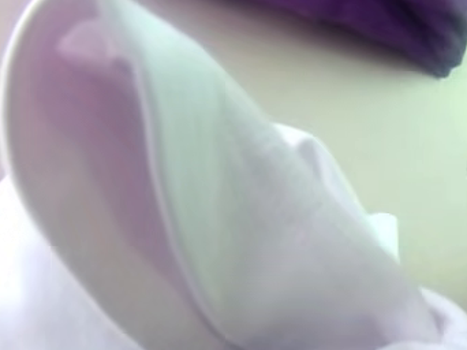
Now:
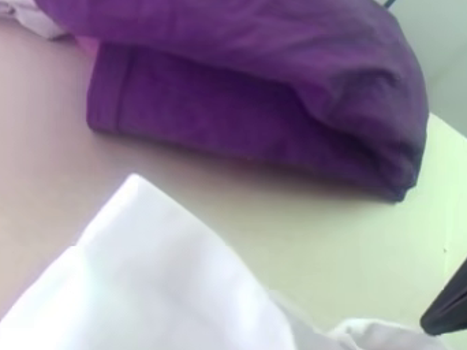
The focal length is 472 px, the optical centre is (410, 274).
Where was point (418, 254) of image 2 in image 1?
[459, 128]
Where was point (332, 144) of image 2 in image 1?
[387, 7]
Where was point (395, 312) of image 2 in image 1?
[432, 175]
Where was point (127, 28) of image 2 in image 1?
out of view
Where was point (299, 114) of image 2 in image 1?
out of view
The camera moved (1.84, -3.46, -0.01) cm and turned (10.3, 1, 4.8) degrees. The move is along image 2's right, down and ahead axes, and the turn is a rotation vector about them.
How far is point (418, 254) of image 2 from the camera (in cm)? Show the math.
Same point in image 1: (459, 128)
Lens distortion: too large to triangulate
Estimated depth ≈ 35.8 cm
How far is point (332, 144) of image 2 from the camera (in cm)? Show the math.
Same point in image 1: (387, 7)
Lens distortion: too large to triangulate
Estimated depth ≈ 29.4 cm
